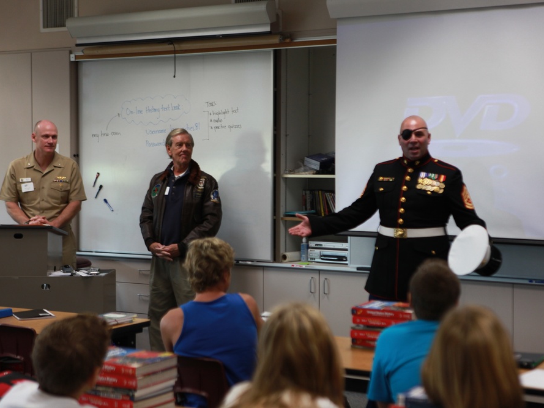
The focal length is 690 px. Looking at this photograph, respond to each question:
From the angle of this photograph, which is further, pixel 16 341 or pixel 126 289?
pixel 126 289

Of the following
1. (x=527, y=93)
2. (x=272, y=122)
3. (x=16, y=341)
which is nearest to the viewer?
(x=16, y=341)

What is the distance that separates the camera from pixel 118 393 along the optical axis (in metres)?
2.11

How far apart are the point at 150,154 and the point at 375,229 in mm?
2161

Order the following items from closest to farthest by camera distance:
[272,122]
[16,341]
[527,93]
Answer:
[16,341] < [527,93] < [272,122]

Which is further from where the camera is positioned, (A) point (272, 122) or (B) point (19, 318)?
(A) point (272, 122)

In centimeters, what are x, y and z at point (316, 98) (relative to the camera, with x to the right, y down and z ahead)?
(40, -95, 617)

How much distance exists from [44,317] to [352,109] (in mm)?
2715

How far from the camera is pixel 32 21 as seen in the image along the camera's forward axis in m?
6.46

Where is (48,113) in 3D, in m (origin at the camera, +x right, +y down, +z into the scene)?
(-2.07, -0.84, 6.37)

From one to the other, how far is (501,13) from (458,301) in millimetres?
3074

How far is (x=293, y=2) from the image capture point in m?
5.51

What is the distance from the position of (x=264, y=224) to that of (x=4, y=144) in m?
2.71

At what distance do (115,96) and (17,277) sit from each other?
83.1 inches

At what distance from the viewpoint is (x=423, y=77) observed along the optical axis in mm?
4954

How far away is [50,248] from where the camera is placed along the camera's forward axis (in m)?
4.83

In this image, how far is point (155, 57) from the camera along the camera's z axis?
603cm

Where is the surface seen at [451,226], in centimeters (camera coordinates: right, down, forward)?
(128, 16, 489)

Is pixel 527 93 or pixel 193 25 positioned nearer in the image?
pixel 527 93

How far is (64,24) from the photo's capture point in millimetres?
6381

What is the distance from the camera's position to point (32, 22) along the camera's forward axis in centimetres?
646

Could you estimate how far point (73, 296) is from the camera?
189 inches

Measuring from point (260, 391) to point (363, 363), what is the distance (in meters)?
1.33
